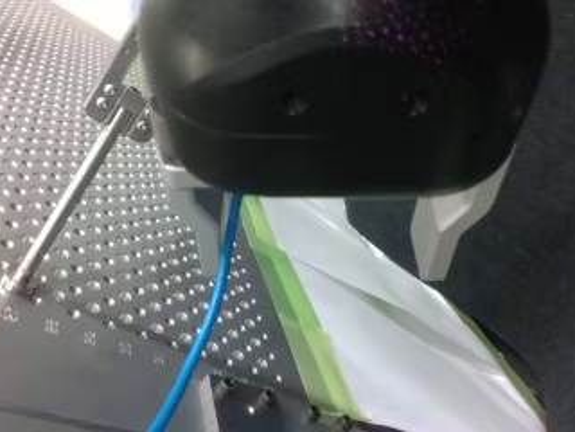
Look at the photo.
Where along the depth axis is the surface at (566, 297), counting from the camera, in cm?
Maybe 74.0 cm.

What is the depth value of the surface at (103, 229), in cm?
37.5 cm.

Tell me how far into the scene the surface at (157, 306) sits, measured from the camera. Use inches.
Close to 13.6 in.

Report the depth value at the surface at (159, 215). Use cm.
Roughly 44.7 cm from the viewpoint.

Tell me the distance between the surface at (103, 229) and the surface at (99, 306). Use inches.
approx 3.2 in

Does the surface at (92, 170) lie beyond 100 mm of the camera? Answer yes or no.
Yes

